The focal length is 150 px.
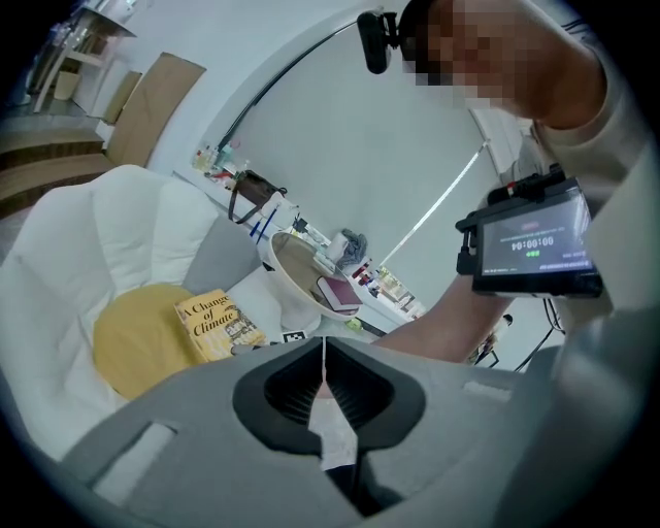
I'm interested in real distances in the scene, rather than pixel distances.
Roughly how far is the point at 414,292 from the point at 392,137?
161.4 cm

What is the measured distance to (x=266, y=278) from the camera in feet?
1.97

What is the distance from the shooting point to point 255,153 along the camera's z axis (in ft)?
3.22

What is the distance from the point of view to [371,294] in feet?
4.67

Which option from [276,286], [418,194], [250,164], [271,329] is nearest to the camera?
[271,329]

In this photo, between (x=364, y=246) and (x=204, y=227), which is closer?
(x=204, y=227)

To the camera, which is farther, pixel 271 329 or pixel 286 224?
pixel 286 224

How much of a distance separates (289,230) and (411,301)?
1.62 meters

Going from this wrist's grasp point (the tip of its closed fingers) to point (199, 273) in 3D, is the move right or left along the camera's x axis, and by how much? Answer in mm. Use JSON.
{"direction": "left", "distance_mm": 486}

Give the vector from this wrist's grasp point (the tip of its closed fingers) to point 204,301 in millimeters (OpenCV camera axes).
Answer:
(-396, 66, 291)

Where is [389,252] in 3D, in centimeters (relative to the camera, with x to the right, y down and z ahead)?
(57.8, -10.9, 144.5)

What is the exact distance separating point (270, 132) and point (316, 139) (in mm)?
356

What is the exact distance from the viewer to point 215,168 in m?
0.88

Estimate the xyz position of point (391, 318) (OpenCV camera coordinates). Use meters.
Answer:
(0.678, 0.602, 1.589)

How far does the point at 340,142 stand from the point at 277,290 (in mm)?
1170

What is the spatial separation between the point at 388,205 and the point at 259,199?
1046 mm

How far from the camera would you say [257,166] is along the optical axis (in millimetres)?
1024

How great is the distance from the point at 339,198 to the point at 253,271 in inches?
36.23

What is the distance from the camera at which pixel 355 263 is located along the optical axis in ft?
4.44

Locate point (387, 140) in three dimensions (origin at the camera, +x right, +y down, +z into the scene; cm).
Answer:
(47.7, -101.6, 104.7)

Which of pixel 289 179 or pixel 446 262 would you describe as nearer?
pixel 289 179

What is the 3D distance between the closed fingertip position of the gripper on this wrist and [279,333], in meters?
0.48

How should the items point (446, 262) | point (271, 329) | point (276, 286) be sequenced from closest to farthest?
point (271, 329) → point (276, 286) → point (446, 262)

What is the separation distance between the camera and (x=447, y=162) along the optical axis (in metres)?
1.14

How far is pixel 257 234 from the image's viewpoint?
1.01 metres

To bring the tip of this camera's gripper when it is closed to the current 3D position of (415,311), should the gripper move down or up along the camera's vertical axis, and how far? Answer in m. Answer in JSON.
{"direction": "down", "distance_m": 0.573}

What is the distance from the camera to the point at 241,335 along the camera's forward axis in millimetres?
394
